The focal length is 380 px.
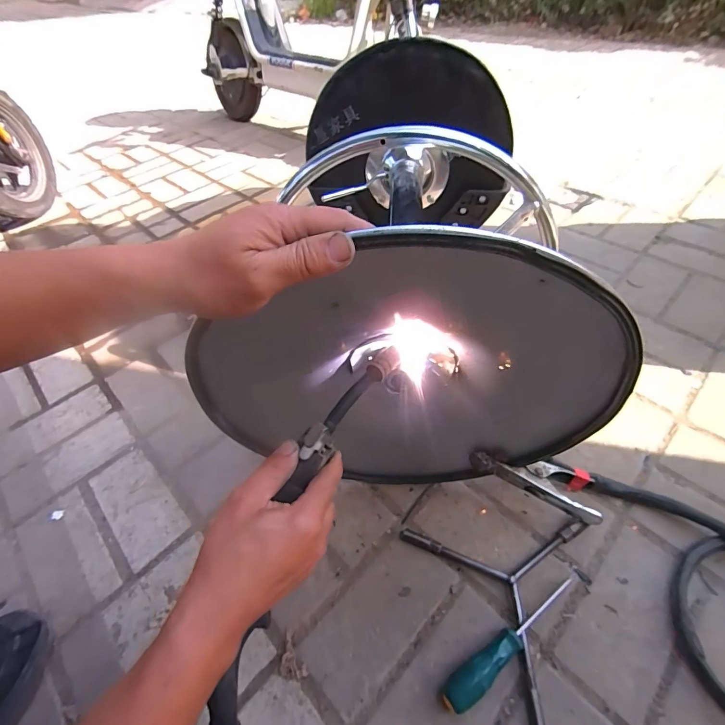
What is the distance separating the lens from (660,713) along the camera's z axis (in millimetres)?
375

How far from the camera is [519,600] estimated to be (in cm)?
43.5

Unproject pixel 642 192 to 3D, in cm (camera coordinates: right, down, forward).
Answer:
(73.5, -44.8, 100.5)

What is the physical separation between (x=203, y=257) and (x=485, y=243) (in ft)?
0.522

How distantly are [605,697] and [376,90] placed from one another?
857 mm

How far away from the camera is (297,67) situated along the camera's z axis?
3.915 ft

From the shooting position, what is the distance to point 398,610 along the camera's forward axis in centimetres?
44.7

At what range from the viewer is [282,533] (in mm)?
253

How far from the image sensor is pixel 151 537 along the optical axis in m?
0.525

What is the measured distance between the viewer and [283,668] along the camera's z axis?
0.411 m

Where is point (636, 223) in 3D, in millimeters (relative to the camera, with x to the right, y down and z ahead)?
(651, -330, 909)

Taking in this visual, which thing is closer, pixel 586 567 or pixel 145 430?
pixel 586 567

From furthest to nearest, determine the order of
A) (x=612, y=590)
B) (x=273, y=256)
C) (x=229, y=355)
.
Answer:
1. (x=612, y=590)
2. (x=229, y=355)
3. (x=273, y=256)

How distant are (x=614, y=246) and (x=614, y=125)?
29.10 inches

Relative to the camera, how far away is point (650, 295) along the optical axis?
0.752m

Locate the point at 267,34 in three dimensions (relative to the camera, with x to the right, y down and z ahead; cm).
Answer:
(-32.6, -112.1, 130.7)

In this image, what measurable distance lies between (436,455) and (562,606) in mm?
216

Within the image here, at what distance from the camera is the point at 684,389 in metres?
0.605

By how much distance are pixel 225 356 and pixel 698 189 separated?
127.1 centimetres

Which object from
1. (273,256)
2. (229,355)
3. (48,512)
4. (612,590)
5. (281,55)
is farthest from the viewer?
(281,55)

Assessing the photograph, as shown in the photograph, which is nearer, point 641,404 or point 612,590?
point 612,590

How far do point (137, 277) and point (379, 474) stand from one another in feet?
1.360

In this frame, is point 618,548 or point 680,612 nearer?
point 680,612
